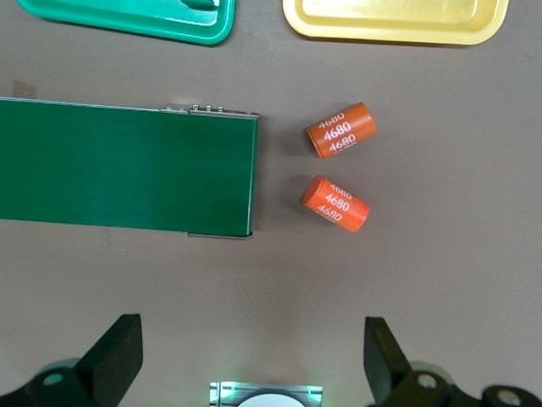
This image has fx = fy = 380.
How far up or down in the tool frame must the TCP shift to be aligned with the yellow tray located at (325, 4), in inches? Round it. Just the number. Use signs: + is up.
+10

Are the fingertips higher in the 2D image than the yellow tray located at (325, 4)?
no

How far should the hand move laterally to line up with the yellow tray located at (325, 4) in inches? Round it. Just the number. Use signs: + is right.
+3

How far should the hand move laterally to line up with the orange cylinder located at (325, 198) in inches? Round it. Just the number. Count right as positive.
+3

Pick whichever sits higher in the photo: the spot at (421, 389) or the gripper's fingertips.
the gripper's fingertips

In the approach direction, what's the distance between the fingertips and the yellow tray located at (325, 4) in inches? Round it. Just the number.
13

